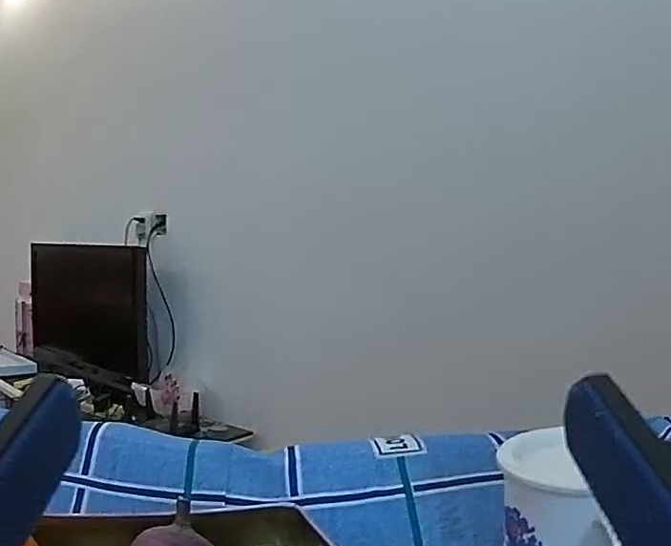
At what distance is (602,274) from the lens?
109.7 centimetres

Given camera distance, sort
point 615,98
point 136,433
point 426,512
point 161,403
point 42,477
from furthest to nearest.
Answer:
point 161,403
point 615,98
point 136,433
point 426,512
point 42,477

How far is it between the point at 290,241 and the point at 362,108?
0.405m

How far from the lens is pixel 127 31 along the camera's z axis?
2.085 meters

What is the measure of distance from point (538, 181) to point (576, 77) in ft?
0.782

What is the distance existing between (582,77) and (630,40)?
0.135 metres

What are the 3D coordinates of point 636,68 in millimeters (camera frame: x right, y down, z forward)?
(619, -402, 1030)

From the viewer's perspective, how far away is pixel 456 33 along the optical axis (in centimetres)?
127.8

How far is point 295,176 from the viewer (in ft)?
5.154

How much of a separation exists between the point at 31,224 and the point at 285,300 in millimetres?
1661

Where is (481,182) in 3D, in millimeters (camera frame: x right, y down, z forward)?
(323, -195, 1255)

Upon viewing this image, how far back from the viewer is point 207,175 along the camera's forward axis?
178.3 cm

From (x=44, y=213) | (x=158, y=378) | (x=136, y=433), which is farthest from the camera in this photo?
(x=44, y=213)

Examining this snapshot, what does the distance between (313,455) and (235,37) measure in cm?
159.8

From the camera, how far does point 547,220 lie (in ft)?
3.822

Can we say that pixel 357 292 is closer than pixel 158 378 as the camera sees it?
Yes

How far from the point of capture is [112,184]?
2109mm

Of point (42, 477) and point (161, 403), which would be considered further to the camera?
point (161, 403)

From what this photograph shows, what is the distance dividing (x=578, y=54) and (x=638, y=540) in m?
1.228

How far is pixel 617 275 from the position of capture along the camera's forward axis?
1.078 metres

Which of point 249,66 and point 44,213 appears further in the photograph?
point 44,213

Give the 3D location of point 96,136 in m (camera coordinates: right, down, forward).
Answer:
(-0.968, -0.542, 2.192)

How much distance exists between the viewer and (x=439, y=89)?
4.296ft
